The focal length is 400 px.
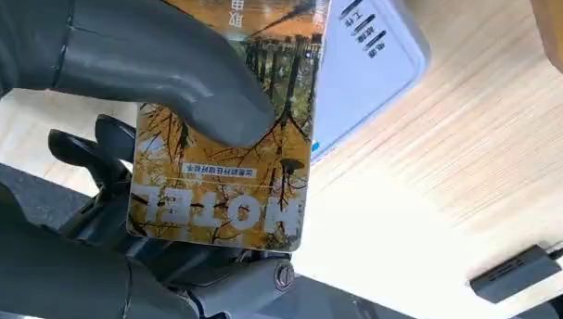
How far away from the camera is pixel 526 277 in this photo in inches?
17.16

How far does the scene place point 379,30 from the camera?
0.141m

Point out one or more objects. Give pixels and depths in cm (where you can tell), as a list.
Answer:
- card (236, 188)
- white-grey sensor (371, 52): 14.7 cm

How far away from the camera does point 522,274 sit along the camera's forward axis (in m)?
0.433

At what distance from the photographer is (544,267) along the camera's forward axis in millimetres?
427
